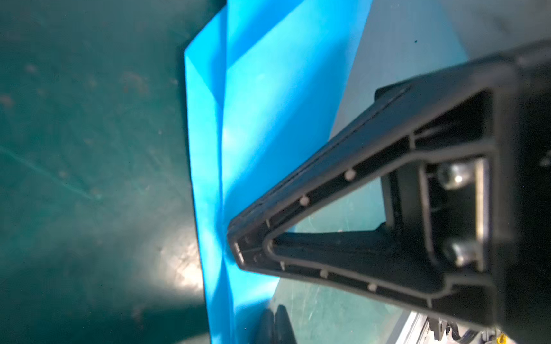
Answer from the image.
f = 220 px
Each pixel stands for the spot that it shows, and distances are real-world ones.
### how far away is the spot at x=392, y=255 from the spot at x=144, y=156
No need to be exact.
Somewhere around 3 inches.

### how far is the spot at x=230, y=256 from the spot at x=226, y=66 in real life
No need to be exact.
My estimate is 3 inches.

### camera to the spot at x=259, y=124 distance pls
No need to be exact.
It's 3 inches away.

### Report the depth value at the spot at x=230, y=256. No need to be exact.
The camera is 3 inches from the spot at x=230, y=256.

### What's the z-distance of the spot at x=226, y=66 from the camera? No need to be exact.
Depth: 3 inches.

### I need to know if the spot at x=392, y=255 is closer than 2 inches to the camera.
no

